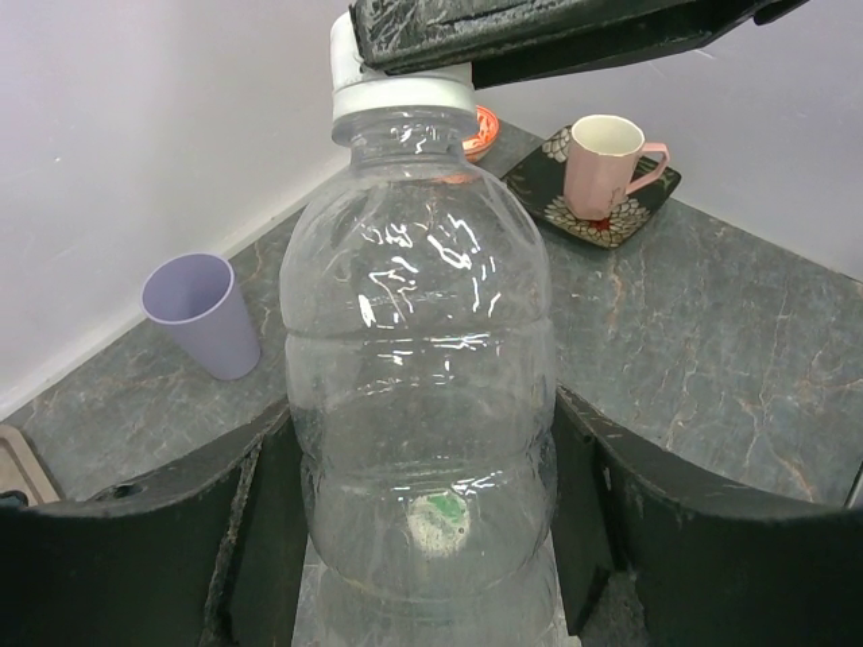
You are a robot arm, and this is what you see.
Prompt: Along the viewing direction, how far away is the pink mug at pixel <607, 147>? Answer in a sentence.
Response: Looking through the camera, the pink mug at pixel <607, 147> is about 0.632 m away.

Prompt: Do you think the bottle at pixel <418, 283> or the purple cup at pixel <193, 297> is closer to the camera? Answer in a sentence.
Response: Looking at the bottle at pixel <418, 283> and the purple cup at pixel <193, 297>, the camera sits closer to the bottle.

Prompt: In this image, is the purple cup at pixel <193, 297> narrower than 0.06 m?
Response: No

Prompt: what is distance of the cap at pixel <360, 88> to the camera
Answer in a sentence.
Response: Measured from the camera, the cap at pixel <360, 88> is 0.099 m away.

